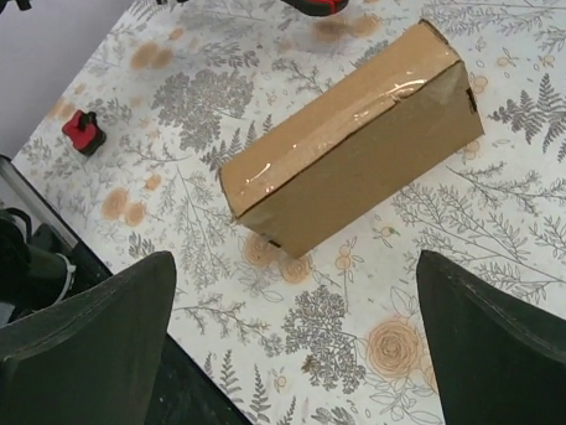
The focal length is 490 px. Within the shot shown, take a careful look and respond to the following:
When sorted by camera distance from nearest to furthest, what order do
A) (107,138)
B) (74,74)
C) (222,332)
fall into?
(222,332) < (107,138) < (74,74)

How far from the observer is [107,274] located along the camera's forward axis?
0.520 m

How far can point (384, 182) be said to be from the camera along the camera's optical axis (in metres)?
0.367

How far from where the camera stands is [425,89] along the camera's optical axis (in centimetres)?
30.2

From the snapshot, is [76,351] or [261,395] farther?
[261,395]

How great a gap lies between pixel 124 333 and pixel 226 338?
1.032 feet

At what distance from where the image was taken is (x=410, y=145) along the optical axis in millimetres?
344

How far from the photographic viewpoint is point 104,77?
67.7 cm

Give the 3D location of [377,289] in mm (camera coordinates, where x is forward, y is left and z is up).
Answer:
(363, -70, -57)

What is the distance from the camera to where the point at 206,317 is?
430 mm

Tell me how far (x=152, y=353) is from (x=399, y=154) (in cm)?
26.1

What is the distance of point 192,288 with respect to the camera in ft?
1.481

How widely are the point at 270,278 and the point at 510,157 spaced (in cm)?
21.2

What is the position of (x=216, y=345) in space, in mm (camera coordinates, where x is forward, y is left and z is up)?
(414, 56, -111)

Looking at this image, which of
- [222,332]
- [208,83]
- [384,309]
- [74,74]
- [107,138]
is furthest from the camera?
[74,74]

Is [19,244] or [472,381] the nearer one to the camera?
[472,381]

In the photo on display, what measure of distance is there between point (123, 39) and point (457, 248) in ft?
1.861

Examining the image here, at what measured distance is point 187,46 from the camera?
1.994 feet

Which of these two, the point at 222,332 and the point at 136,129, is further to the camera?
the point at 136,129

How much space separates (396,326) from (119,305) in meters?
0.273

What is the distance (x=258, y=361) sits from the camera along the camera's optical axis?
389 mm

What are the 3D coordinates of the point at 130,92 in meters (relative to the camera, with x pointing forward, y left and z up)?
(0.629, 0.196, 0.155)

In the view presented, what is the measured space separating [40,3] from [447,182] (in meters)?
0.622
